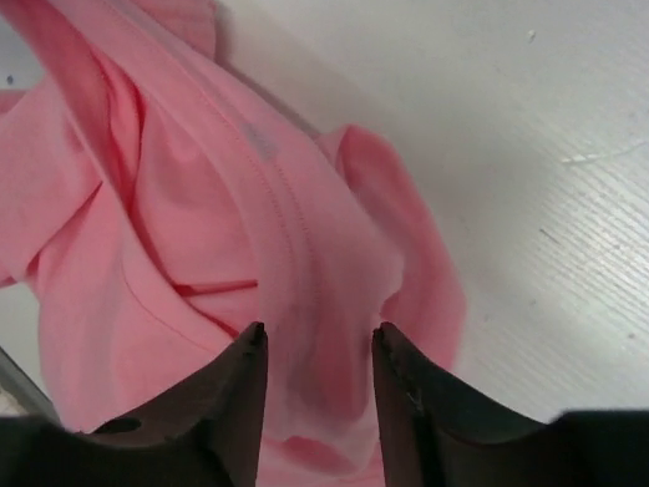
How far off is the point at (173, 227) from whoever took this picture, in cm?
It's about 20.0 cm away.

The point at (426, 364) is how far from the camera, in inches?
Approximately 4.1 in.

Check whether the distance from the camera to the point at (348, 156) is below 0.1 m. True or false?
false

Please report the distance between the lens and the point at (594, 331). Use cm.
Approximately 20.0 cm.

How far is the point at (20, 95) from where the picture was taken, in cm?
It's roughly 23.8 cm from the lens.

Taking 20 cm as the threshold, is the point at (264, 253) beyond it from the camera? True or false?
false

